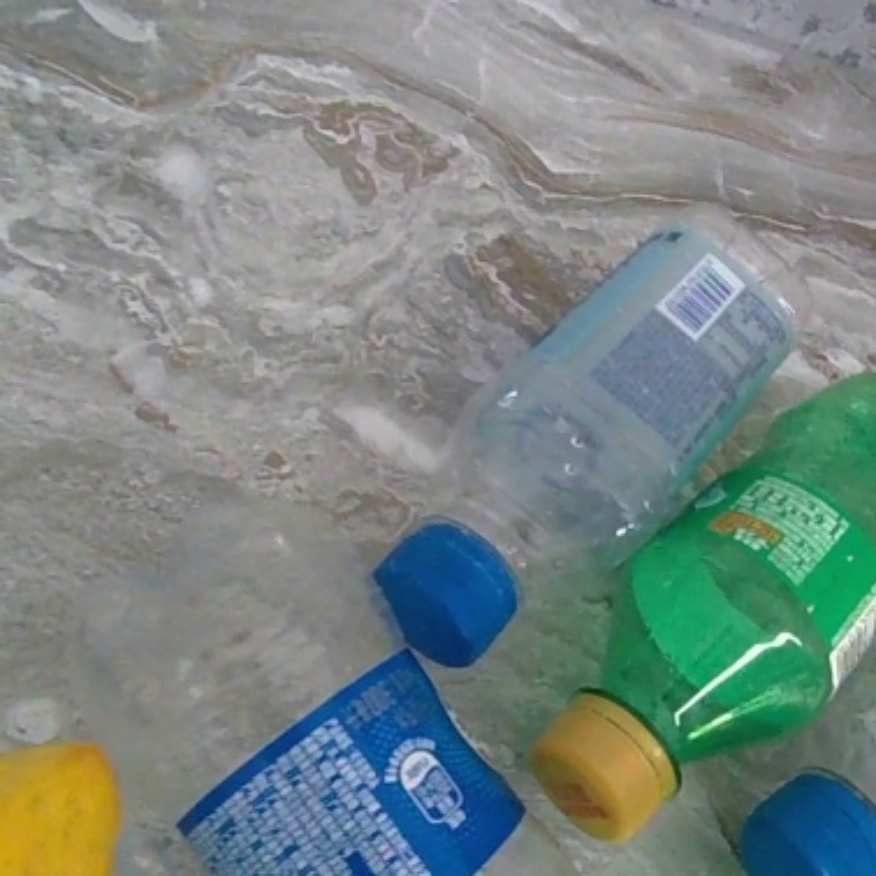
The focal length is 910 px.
[request] What is the remaining forward travel for the fingers to reach the green bottle @ (786, 575) (centimetres)?
[reply] 11
[request] What is the remaining forward travel for the fingers to reach the blue-labelled bottle @ (358, 830) (centimetres)?
[reply] 5
[request] need to line the fingers up with the blue-labelled bottle @ (358, 830), which way, left or right?
[reply] left
[request] The green bottle @ (786, 575) sideways from the fingers: how far (centimetres)? Positive means right.
[reply] 5
